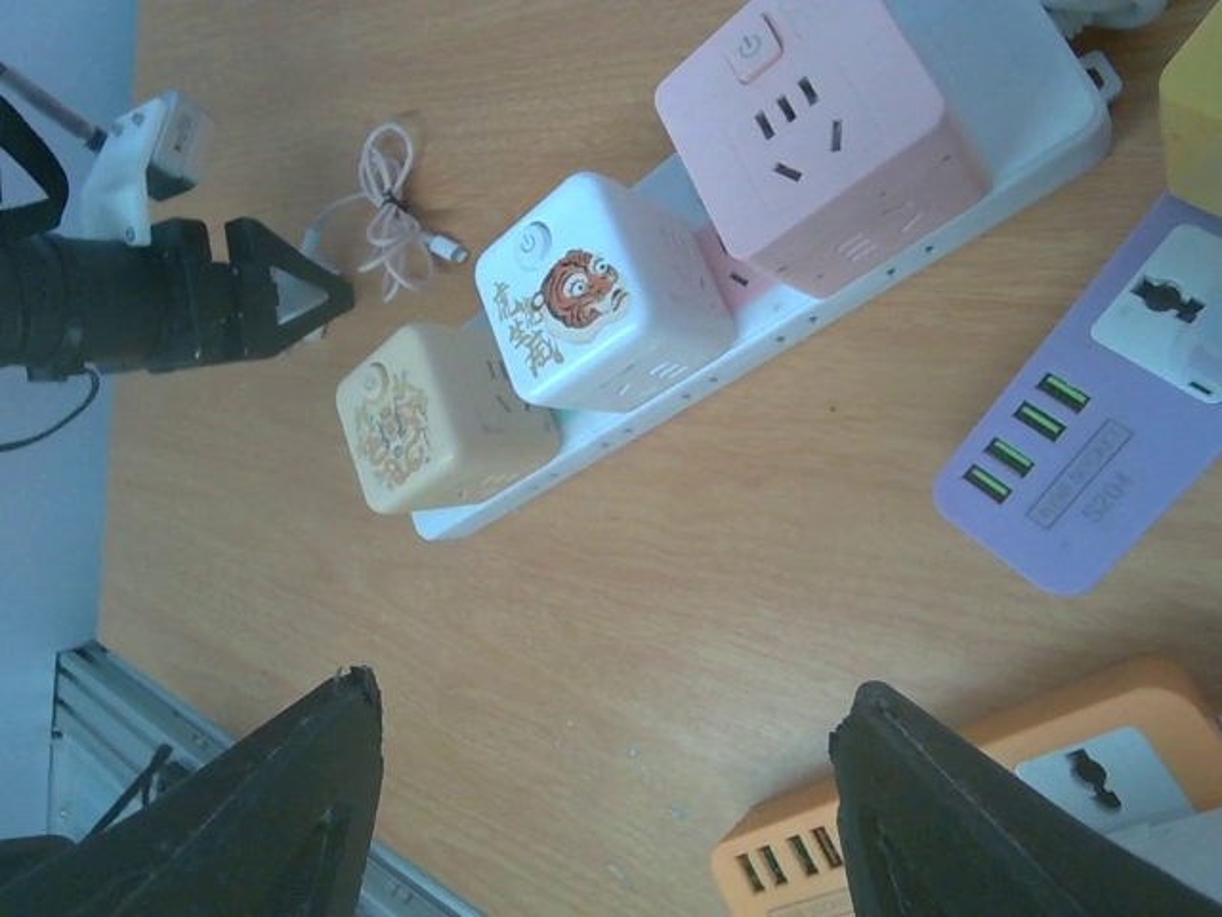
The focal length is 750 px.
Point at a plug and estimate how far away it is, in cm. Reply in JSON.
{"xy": [825, 148], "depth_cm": 17.7}
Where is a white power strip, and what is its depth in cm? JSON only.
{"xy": [1054, 132], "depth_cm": 19.9}
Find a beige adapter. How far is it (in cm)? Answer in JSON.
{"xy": [778, 868], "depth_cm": 24.8}
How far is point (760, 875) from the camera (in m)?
0.249
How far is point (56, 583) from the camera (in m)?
0.655
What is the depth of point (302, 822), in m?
0.072
